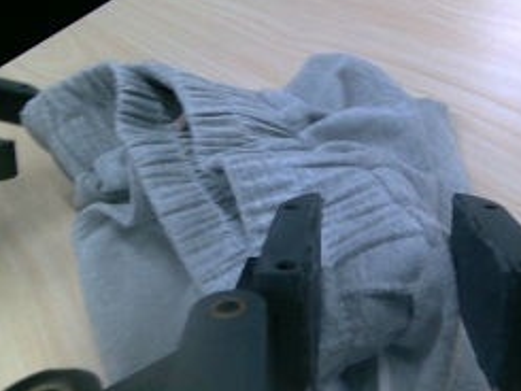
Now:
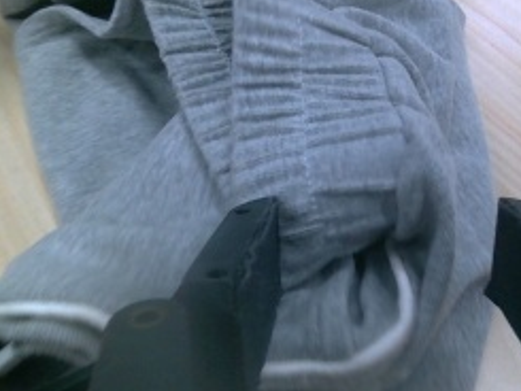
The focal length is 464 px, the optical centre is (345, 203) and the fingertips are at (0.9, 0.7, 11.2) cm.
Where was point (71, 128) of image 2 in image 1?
[116, 308]
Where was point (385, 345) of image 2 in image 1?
out of view
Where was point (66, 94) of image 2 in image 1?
[110, 277]
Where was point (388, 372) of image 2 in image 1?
out of view
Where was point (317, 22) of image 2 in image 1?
[306, 163]
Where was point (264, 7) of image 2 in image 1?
[256, 171]
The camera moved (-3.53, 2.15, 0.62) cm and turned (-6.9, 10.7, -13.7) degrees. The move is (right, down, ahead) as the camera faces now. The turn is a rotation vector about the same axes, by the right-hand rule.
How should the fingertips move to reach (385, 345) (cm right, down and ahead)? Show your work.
Same point in image 1: out of view, so can't triangulate
Depth ≈ 10.2 cm
Right of the camera = (x − centre x) × depth / focal length = (385 − 345) × 10.2 / 464 = 0.9 cm
Down from the camera = (y − centre y) × depth / focal length = (345 − 203) × 10.2 / 464 = 3.1 cm
Offset = (right, down, depth) − fingertips = (0.9, 3.1, 10.2) − (0.9, 0.7, 11.2) = (0.0, 2.4, -1.0) cm
Would the fingertips close on that exact spot? no
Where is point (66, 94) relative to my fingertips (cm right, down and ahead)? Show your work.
Same point in image 1: (110, 277)
Lens distortion: small
Without the rotation = (110, 277) rotated by (6.9, -10.7, 13.7) degrees = (-15, 151)
Parallax in x = -15 − 66 = -81 px
Pixels from centre = -15 − 345 = -360 px
Depth = (focal length × move right − pixels from centre × move ahead) / parallax = (464 × (-3.53) − (-360) × 0.62) / (-81) = (-1637.92 − (-223.2)) / (-81) = -1414.72 / (-81) = 17.5 cm
Right of the camera = (x − centre x) × depth / focal length = (66 − 345) × 17.5 / 464 = -10.5 cm
Down from the camera = (y − centre y) × depth / focal length = (94 − 203) × 17.5 / 464 = -4.1 cm
Offset = (right, down, depth) − fingertips = (-10.5, -4.1, 17.5) − (0.9, 0.7, 11.2) = (-11.4, -4.8, 6.3) cm
Would the fingertips close on that exact spot? no
